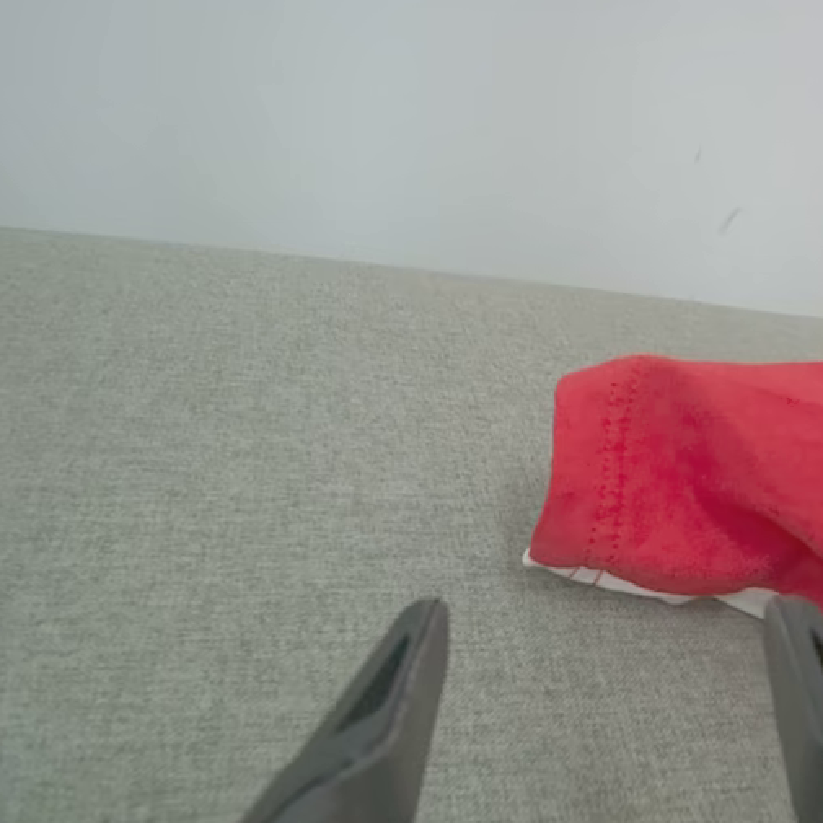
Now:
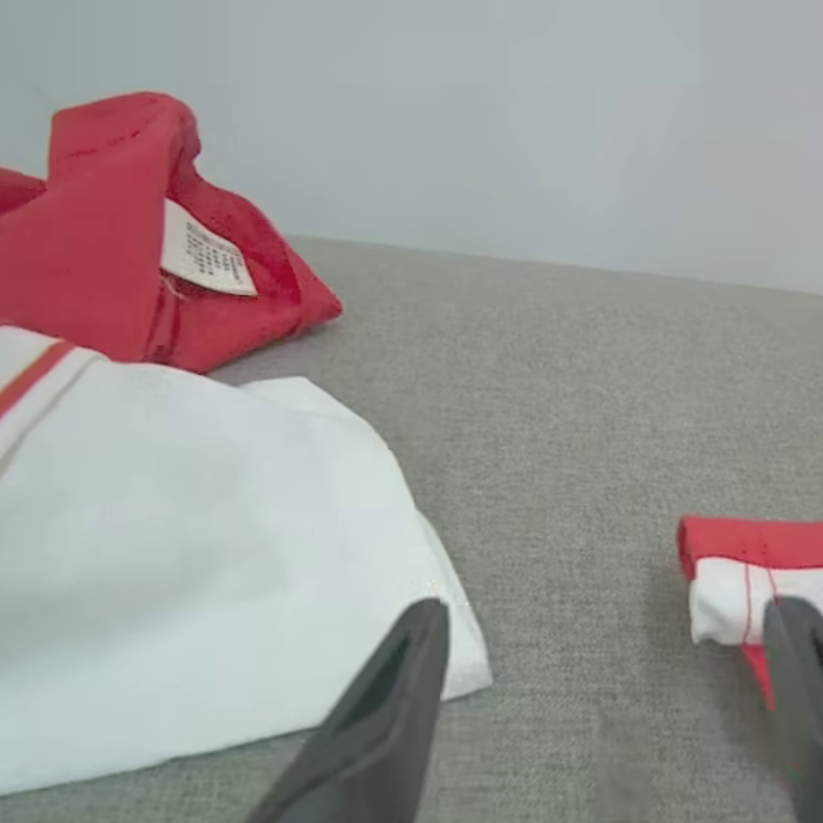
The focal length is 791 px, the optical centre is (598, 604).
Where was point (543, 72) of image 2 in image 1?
[289, 23]
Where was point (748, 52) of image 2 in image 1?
[535, 10]
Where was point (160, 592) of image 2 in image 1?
out of view
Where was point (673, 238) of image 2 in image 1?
[465, 225]
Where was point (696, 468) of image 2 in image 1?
[407, 559]
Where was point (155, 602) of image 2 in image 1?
out of view
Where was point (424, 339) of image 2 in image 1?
[46, 375]
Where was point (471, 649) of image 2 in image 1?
out of view
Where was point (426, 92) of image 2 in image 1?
[142, 43]
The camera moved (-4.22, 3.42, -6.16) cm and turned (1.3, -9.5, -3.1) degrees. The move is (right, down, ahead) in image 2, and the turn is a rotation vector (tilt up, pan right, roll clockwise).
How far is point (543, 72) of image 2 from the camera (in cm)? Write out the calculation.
Match in image 1: (289, 23)
Lens distortion: too large to triangulate
Estimated depth ≈ 48.6 cm
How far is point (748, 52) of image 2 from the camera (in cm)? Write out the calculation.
Match in image 1: (535, 10)
Lens distortion: too large to triangulate
Estimated depth ≈ 48.8 cm
